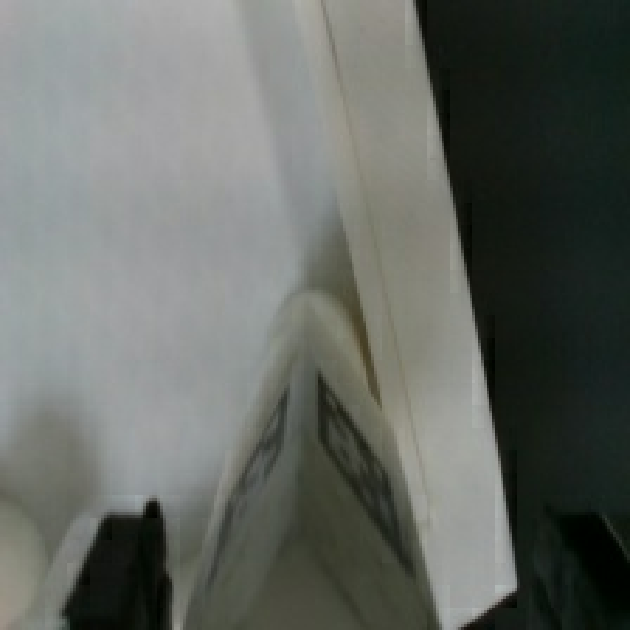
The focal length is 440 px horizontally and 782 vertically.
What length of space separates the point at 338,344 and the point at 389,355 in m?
0.01

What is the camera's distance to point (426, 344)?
11.8 cm

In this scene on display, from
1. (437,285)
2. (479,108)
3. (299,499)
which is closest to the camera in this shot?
(299,499)

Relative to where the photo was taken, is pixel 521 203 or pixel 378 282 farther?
pixel 521 203

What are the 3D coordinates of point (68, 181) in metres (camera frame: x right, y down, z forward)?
(-0.077, -0.022, 0.138)

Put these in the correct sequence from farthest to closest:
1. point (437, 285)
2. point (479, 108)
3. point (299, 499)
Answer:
point (479, 108), point (437, 285), point (299, 499)

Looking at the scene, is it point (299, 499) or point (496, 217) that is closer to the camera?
point (299, 499)

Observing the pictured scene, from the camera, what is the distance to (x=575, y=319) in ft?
0.48

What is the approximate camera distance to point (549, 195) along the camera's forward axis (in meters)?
0.14

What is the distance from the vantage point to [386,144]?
0.11 meters

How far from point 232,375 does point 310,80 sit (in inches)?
2.30

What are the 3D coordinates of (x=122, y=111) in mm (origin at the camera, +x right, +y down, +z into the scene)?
(-60, -34, 135)

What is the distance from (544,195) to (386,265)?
6.1 centimetres

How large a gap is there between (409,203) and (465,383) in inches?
1.25

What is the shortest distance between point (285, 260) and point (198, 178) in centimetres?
3.0

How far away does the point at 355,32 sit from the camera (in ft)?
0.36

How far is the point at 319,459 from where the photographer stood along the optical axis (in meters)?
0.07

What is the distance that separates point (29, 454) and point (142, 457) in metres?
0.04

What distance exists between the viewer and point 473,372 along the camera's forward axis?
119 mm

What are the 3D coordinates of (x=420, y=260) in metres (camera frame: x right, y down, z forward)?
(0.026, -0.007, 0.115)

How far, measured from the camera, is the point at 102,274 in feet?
0.46

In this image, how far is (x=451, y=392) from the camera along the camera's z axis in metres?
0.12

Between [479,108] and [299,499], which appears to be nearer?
[299,499]
